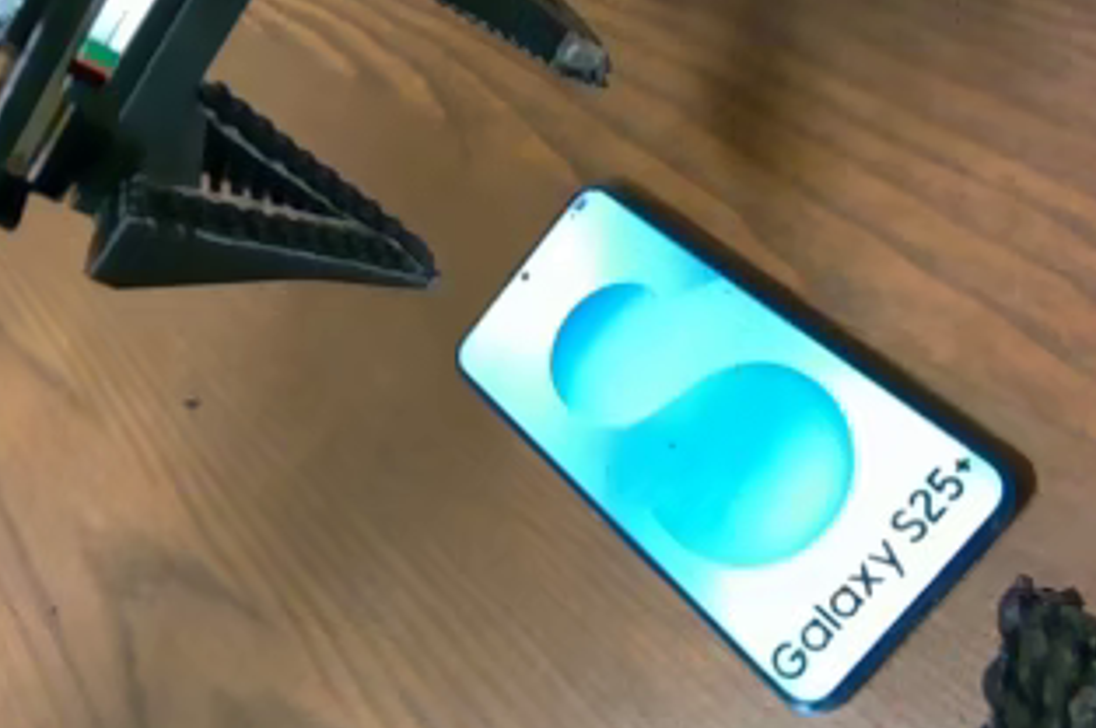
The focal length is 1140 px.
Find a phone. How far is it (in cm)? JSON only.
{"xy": [800, 484], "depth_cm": 28.2}
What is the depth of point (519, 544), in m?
0.336
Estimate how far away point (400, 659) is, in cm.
34.8
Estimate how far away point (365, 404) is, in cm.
39.5
